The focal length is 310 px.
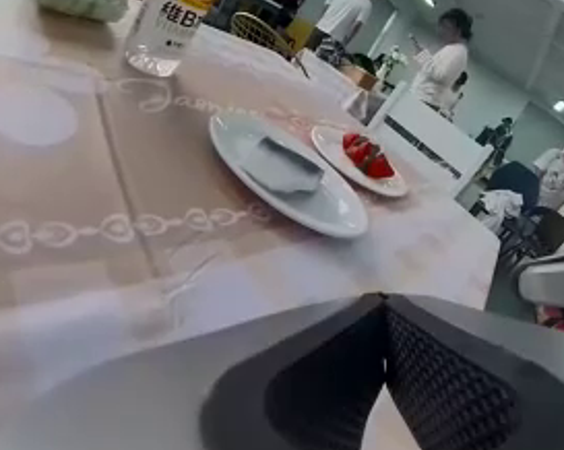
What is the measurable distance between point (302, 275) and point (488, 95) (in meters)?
5.353

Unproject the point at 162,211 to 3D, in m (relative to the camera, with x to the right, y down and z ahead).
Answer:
(-0.072, -0.006, 0.194)

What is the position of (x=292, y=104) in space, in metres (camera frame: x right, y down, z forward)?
(0.010, -0.191, 0.479)

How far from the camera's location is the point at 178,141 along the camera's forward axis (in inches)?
10.04

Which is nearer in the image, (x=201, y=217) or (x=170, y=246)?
(x=170, y=246)

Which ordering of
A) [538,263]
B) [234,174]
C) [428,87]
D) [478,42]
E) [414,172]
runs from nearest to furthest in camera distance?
[538,263] < [234,174] < [414,172] < [428,87] < [478,42]

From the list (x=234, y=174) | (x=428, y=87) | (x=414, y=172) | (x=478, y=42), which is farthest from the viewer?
(x=478, y=42)

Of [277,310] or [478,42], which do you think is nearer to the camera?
[277,310]

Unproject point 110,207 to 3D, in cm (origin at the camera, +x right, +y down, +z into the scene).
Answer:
(-9.5, -0.6, 17.6)

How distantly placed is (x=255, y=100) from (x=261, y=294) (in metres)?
0.306

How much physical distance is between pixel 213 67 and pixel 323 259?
0.342m

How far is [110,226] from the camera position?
168mm

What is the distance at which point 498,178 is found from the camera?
199.3 cm

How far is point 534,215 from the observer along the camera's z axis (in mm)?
1901

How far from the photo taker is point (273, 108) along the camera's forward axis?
0.422 meters

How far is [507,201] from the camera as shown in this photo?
1.832m

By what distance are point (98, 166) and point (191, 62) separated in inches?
10.54

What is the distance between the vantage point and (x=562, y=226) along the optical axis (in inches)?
70.78

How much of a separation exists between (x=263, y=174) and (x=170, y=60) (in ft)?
0.578

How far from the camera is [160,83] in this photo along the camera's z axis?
0.308m

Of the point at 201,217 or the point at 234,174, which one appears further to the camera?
the point at 234,174

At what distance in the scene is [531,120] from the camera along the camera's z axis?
361.6cm

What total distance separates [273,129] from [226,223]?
6.05 inches
